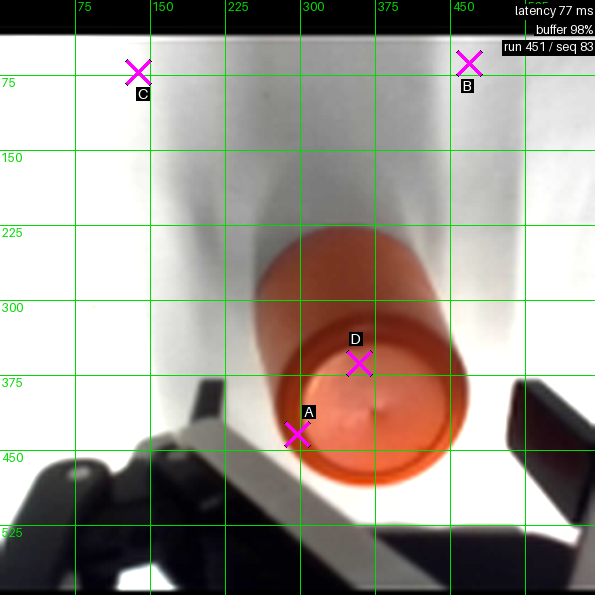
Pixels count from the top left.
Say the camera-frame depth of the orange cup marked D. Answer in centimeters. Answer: 15.2
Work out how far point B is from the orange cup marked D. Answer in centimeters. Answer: 12.7
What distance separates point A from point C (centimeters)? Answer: 14.7
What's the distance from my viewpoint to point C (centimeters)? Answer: 20.2
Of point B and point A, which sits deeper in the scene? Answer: point B
